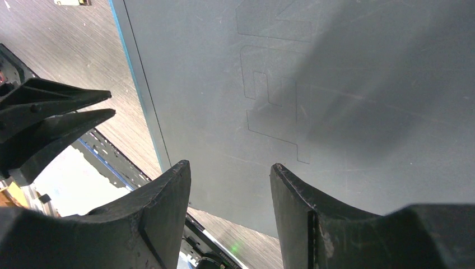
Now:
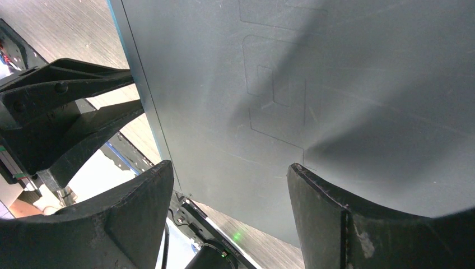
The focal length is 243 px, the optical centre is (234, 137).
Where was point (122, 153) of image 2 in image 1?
[119, 170]
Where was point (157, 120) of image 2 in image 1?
[159, 130]
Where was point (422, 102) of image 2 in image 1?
[393, 93]
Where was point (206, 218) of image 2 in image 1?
[204, 231]
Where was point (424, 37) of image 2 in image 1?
[389, 40]
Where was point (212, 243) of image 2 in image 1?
[209, 256]
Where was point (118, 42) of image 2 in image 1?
[121, 60]
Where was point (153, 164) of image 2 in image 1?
[150, 179]
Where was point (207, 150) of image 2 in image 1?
[207, 155]
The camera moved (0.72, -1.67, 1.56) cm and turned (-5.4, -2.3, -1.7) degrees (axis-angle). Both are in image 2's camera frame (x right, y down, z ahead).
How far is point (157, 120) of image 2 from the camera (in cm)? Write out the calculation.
Match in image 1: (159, 130)
Lens distortion: small
Corrected for the turn = (159, 130) rotated by (5.4, 2.3, 1.7) degrees = (170, 105)
Parallax in y = 105 − 120 = -15 px
Pixels from centre = 105 − 137 = -32 px
Depth = (focal length × move down − pixels from centre × move ahead) / parallax = (243 × (-1.67) − (-32) × 1.56) / (-15) = (-405.81 − (-49.92)) / (-15) = -355.89 / (-15) = 23.7 cm
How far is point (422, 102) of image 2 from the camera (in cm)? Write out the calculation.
Match in image 1: (393, 93)
Lens distortion: small
Corrected for the turn = (393, 93) rotated by (5.4, 2.3, 1.7) degrees = (413, 72)
Parallax in y = 72 − 102 = -30 px
Pixels from centre = 72 − 137 = -65 px
Depth = (focal length × move down − pixels from centre × move ahead) / parallax = (243 × (-1.67) − (-65) × 1.56) / (-30) = (-405.81 − (-101.4)) / (-30) = -304.41 / (-30) = 10.1 cm
